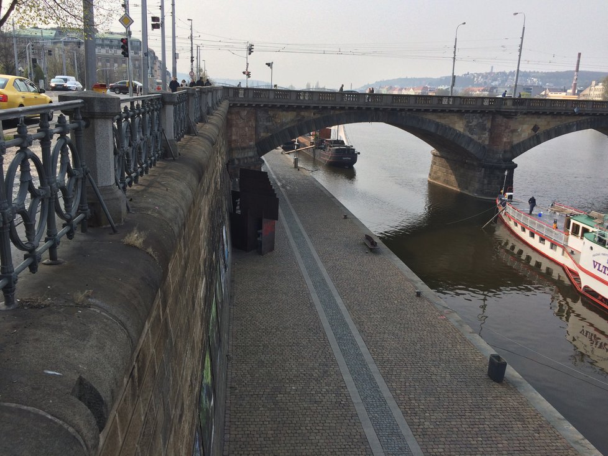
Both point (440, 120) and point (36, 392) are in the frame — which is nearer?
point (36, 392)

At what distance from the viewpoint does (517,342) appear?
16.5 metres

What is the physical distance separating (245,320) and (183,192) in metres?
10.1

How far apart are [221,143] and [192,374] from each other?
39.9ft

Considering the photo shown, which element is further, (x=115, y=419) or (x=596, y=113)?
(x=596, y=113)

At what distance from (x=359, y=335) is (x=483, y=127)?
1171 inches

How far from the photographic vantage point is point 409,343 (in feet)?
45.2

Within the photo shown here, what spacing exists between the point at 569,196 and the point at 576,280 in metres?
20.3

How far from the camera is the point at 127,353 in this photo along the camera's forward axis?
2207mm

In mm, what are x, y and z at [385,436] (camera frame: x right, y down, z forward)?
(1634, 4168, 9898)

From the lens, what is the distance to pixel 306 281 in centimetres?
1811

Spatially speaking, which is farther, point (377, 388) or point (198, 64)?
point (198, 64)

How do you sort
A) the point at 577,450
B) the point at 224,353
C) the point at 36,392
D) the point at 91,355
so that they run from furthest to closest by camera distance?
the point at 224,353
the point at 577,450
the point at 91,355
the point at 36,392

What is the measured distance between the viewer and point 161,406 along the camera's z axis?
324cm

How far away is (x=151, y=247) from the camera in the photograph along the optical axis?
3.36 m

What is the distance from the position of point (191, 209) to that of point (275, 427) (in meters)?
6.20

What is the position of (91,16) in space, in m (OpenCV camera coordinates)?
(-3.46, -3.45, 8.06)

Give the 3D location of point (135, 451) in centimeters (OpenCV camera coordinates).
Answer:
(-84, 112, 248)

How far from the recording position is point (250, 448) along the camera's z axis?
9.40 m

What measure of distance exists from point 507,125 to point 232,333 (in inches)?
1293

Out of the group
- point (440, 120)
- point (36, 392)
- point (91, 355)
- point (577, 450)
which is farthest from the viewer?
point (440, 120)

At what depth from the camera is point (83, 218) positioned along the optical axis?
3385 millimetres

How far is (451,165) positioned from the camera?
1679 inches
